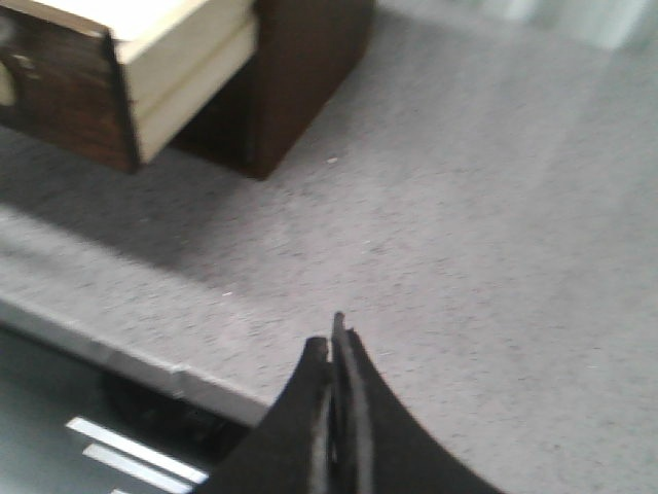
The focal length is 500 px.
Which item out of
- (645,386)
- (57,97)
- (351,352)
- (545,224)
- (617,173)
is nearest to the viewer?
(351,352)

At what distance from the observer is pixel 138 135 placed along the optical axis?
0.253 metres

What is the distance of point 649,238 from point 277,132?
331mm

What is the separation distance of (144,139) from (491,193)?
0.308 metres

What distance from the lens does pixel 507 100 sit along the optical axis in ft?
1.831

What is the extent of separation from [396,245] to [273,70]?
0.160 meters

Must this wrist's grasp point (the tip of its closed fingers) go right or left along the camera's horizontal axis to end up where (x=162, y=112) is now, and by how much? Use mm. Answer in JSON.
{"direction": "left", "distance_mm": 89}

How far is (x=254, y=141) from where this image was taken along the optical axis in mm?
398

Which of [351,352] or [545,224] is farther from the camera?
[545,224]

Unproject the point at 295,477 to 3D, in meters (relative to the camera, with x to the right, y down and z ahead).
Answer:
(-0.004, 0.030, 0.064)

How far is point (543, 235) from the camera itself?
1.396ft

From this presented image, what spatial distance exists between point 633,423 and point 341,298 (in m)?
0.201

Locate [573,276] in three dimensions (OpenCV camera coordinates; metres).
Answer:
(0.194, 0.032, 0.400)

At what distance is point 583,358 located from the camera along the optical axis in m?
0.350

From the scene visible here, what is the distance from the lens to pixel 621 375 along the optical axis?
345 millimetres

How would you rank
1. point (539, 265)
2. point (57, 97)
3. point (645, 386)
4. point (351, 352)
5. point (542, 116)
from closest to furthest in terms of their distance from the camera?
point (351, 352) → point (57, 97) → point (645, 386) → point (539, 265) → point (542, 116)

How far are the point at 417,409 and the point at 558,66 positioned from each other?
49.9 cm

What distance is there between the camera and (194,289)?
34.9 cm

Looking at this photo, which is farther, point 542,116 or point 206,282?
point 542,116

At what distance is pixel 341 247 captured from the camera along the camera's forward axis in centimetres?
38.9

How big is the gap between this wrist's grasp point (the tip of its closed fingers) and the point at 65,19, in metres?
0.186

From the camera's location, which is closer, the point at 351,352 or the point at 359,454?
the point at 359,454

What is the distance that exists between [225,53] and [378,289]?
189 mm

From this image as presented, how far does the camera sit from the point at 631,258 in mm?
420

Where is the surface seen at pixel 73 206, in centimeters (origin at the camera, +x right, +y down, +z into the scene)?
(-19.0, -2.2, 38.4)

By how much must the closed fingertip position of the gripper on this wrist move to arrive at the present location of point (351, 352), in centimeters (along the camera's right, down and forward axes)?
(0.2, -0.8, -1.5)

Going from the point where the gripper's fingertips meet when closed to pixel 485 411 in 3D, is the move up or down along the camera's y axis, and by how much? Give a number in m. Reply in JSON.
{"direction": "down", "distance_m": 0.077}
